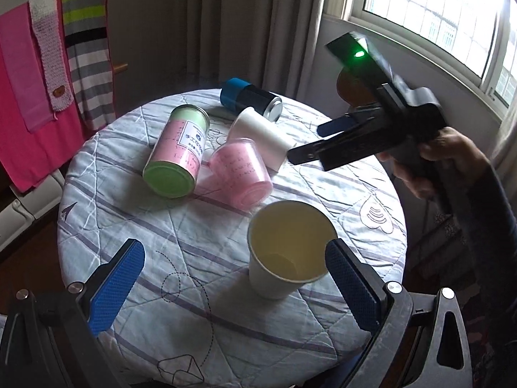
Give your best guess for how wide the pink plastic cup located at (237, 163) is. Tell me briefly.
59 millimetres, roughly.

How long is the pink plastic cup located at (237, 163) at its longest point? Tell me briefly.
About 84 millimetres, I think.

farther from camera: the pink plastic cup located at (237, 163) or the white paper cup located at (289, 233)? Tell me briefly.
Farther: the pink plastic cup

